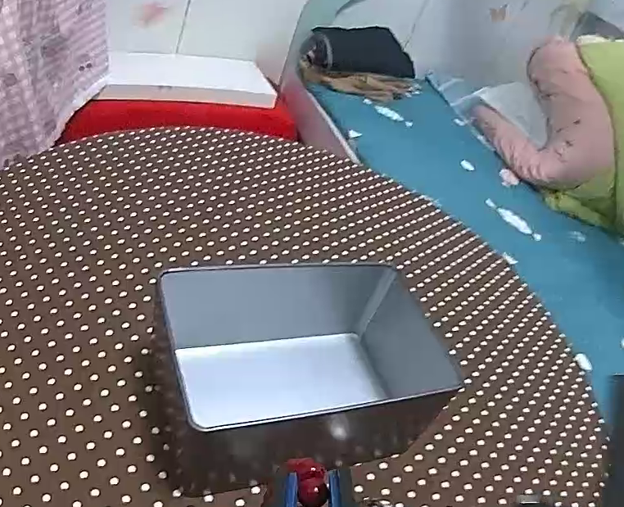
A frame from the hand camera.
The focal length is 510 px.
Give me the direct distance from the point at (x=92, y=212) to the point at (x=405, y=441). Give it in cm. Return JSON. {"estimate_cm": 28.7}
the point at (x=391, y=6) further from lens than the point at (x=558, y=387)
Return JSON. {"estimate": true}
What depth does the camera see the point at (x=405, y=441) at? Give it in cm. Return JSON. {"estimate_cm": 27.4}
